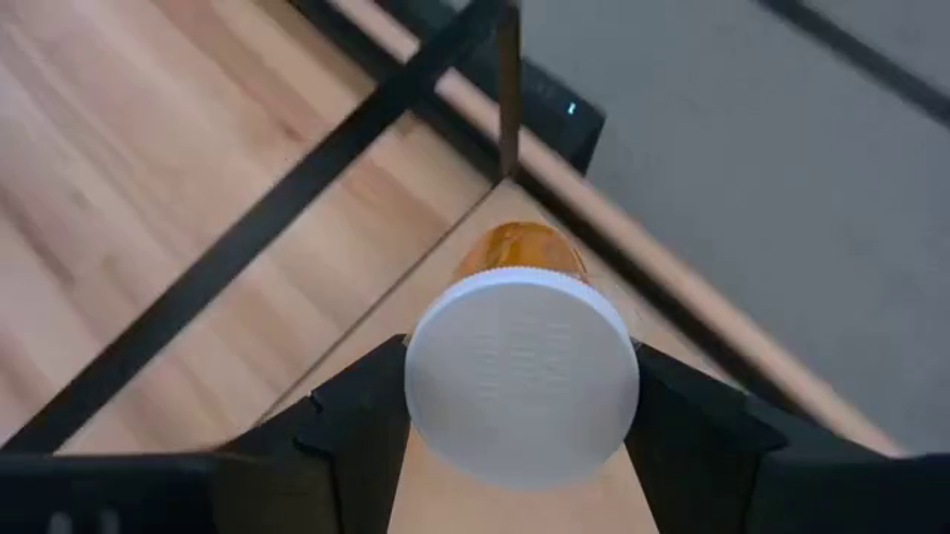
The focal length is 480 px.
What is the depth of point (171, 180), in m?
0.344
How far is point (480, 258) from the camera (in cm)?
14.3
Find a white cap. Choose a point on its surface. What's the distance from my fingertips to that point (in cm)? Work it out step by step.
Where the fingertips would meet: pixel (518, 352), depth ≈ 10.9 cm
White cap: pixel (523, 376), depth ≈ 9.1 cm
Forward = object depth − fingertip depth = 9.1 − 10.9 = -1.8 cm
Right of the fingertips ≈ -0.1 cm
Down from the fingertips ≈ 0.1 cm
Straight-line distance = √(forward² + right² + down²) = √((-1.8)² + (-0.1)² + 0.1²) = 1.8 cm
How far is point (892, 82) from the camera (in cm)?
112.8
